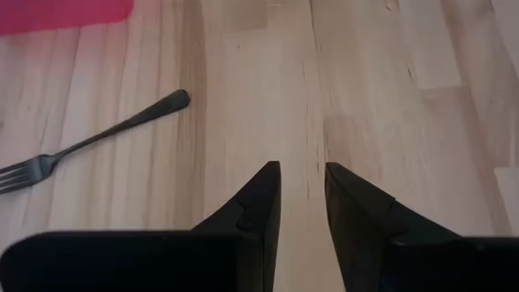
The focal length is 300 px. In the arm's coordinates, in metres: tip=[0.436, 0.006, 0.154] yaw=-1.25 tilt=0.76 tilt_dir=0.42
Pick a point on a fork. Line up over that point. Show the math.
Fork: pixel (23, 174)
Going straight down, the gripper lands at: (313, 222)
Error right in the image ≈ -0.270 m
Error up in the image ≈ 0.043 m
Image right, in the arm's axes = (cos(yaw), sin(yaw)) = (cos(-1.25), sin(-1.25)) = (0.315, -0.949)
Image up, in the arm's axes = (-sin(yaw), cos(yaw)) = (0.949, 0.315)
Move = error right * image right + error up * image up = -0.270 * (0.315, -0.949) + 0.043 * (0.949, 0.315) = (-0.044, 0.270) m
Target = tip + move = (0.436, 0.006) + (-0.044, 0.270) = (0.392, 0.276) m
Distance to move = sqrt((-0.044)^2 + 0.270^2) = 0.274 m
Already lined up (within 0.02 m)? 0.274 >= 0.02, so no
